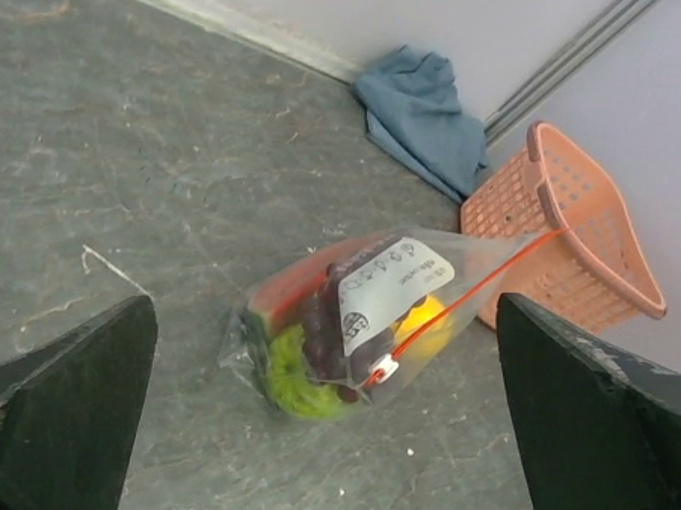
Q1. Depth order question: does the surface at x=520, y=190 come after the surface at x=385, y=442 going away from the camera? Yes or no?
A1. Yes

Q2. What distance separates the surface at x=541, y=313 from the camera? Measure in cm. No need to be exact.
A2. 13 cm

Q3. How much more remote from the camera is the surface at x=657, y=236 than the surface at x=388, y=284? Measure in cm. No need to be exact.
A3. 48 cm

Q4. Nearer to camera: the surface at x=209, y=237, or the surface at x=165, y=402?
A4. The surface at x=165, y=402

